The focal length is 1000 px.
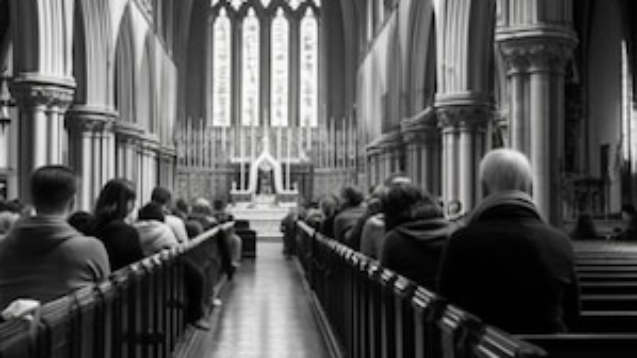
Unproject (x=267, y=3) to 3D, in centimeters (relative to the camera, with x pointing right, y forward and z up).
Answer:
(-196, 3794, 671)

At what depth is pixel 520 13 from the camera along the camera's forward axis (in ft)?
44.8

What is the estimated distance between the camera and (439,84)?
64.7 ft

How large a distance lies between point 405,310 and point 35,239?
1615 millimetres

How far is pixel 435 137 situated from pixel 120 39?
8.45 metres

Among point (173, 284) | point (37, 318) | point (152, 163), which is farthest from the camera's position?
point (152, 163)

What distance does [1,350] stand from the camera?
8.75 ft

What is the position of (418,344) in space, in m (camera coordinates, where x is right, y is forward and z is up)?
(0.38, 3.83, -0.63)

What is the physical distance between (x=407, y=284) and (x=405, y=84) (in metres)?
21.6

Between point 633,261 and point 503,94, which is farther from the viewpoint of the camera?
point 503,94

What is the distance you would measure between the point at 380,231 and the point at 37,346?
4854 millimetres

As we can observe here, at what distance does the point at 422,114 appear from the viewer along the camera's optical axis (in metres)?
22.9

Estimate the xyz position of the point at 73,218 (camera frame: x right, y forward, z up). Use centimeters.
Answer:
(-184, 742, -30)

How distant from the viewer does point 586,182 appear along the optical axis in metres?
23.6

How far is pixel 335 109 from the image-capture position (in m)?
37.1

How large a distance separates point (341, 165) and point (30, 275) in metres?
29.6

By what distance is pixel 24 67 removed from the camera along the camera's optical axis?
16.0 meters

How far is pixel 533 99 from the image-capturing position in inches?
532

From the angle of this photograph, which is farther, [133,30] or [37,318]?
[133,30]

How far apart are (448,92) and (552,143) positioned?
5576mm

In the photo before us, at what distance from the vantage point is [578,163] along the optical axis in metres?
25.0

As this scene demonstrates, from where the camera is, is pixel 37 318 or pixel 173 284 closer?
pixel 37 318

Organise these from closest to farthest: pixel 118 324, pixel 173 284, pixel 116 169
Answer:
pixel 118 324, pixel 173 284, pixel 116 169
